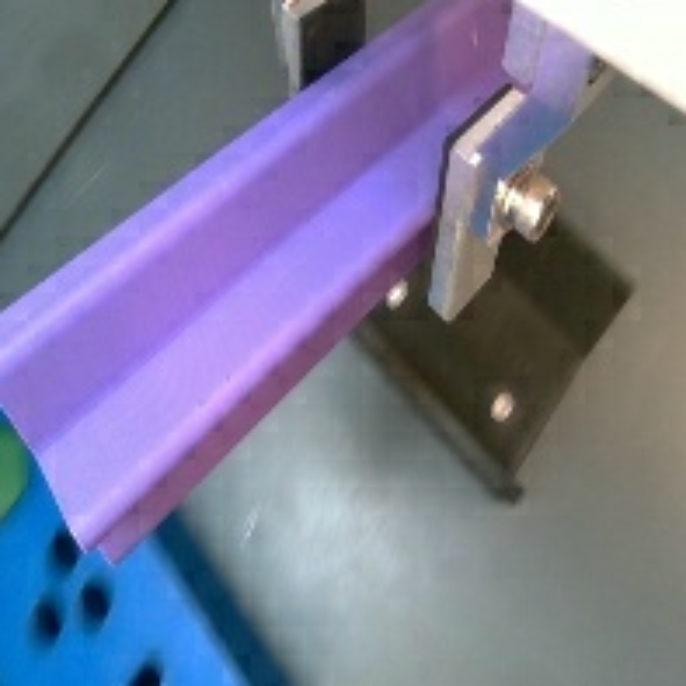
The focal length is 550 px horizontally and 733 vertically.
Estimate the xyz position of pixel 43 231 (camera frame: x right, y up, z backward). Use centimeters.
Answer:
(-20.5, 5.7, -37.2)

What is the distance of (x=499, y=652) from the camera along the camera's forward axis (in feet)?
0.95

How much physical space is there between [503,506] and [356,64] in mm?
224

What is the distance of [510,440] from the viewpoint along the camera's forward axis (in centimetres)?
29.6

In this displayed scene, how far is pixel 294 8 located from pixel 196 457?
8.9 cm

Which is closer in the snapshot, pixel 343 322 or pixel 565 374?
pixel 343 322

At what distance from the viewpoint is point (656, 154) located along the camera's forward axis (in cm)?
31.3

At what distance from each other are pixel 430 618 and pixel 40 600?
204mm

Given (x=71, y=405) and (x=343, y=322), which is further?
(x=343, y=322)

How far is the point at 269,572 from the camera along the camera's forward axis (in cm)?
31.5

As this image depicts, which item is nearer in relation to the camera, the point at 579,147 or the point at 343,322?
the point at 343,322

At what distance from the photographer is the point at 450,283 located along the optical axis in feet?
0.41

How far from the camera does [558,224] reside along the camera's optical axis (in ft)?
0.92

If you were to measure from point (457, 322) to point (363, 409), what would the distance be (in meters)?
0.07

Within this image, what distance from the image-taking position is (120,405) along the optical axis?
104 mm

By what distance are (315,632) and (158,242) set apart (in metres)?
0.24

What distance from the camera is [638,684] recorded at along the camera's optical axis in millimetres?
276

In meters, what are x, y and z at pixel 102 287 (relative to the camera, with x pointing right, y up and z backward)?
(-0.043, 0.008, -0.098)

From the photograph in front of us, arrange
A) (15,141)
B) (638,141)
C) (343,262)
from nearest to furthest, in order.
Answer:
(343,262) → (638,141) → (15,141)

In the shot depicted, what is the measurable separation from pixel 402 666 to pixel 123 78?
1.112ft

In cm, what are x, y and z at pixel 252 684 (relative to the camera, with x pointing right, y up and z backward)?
(-4.4, -12.5, -26.9)

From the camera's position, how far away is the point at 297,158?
0.12 metres

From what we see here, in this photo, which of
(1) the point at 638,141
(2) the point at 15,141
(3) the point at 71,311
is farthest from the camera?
(2) the point at 15,141
